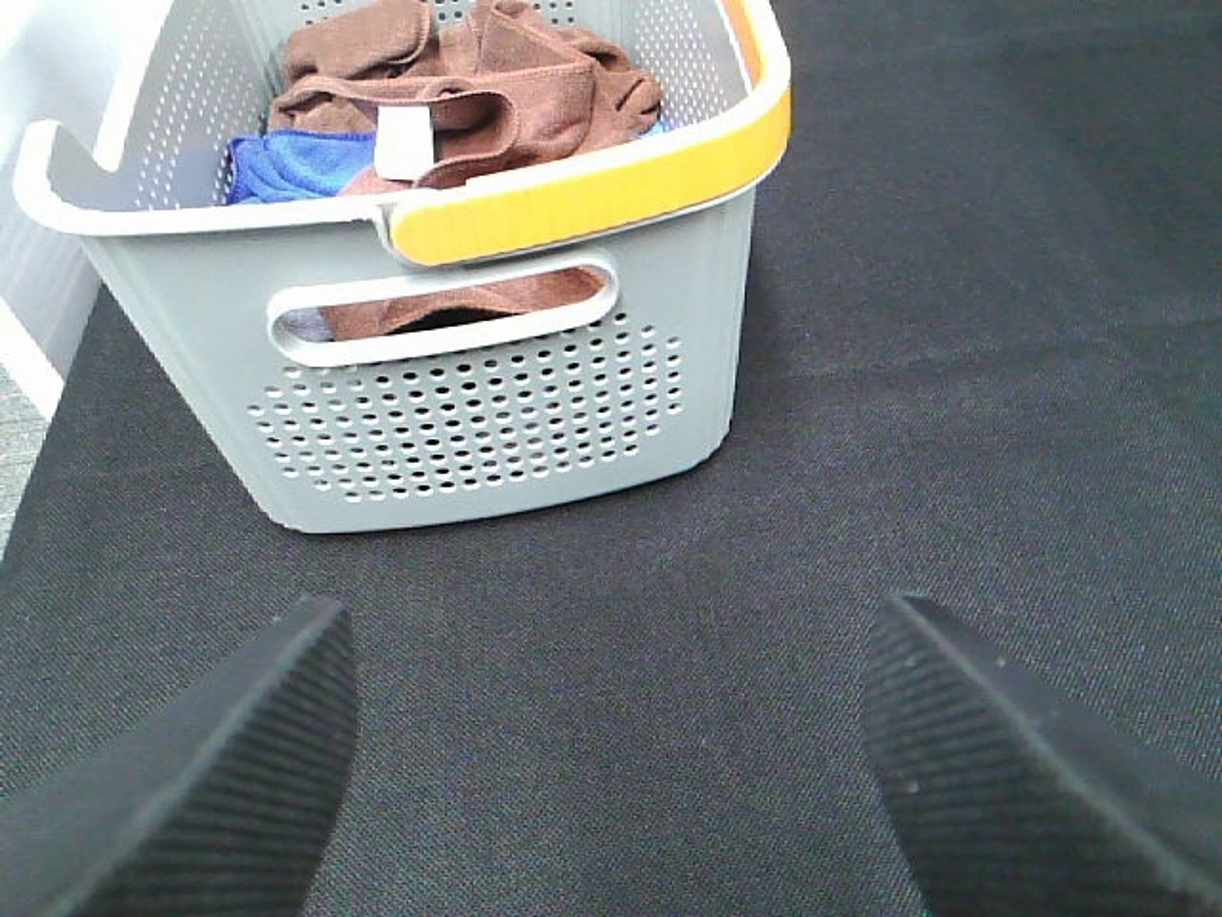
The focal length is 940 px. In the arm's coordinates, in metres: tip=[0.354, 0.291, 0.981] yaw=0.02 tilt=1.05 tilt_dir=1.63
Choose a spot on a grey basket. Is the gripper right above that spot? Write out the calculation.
Grey basket: at (499, 409)
Going straight down, the gripper lands: below the image
Gap right in the image ≈ -0.052 m
Gap up in the image ≈ 0.190 m
Image right, in the arm's axes = (cos(yaw), sin(yaw)) = (cos(0.02), sin(0.02)) = (1.000, 0.020)
Image up, in the arm's axes = (-sin(yaw), cos(yaw)) = (-0.020, 1.000)
Move = gap right × image right + gap up × image up = -0.052 × (1.000, 0.020) + 0.190 × (-0.020, 1.000) = (-0.056, 0.189) m
Target = tip + move = (0.354, 0.291) + (-0.056, 0.189) = (0.298, 0.480) m
Distance to move = √((-0.056)² + 0.189²) = 0.197 m
Lined up (within 0.02 m)? 0.197 ≥ 0.02, so no
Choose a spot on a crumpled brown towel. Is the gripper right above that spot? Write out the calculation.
Crumpled brown towel: at (487, 98)
Going straight down, the gripper lands: below the image
Gap right in the image ≈ -0.066 m
Gap up in the image ≈ 0.365 m
Image right, in the arm's axes = (cos(yaw), sin(yaw)) = (cos(0.02), sin(0.02)) = (1.000, 0.020)
Image up, in the arm's axes = (-sin(yaw), cos(yaw)) = (-0.020, 1.000)
Move = gap right × image right + gap up × image up = -0.066 × (1.000, 0.020) + 0.365 × (-0.020, 1.000) = (-0.073, 0.364) m
Target = tip + move = (0.354, 0.291) + (-0.073, 0.364) = (0.281, 0.655) m
Distance to move = √((-0.073)² + 0.364²) = 0.371 m
Lined up (within 0.02 m)? 0.371 ≥ 0.02, so no
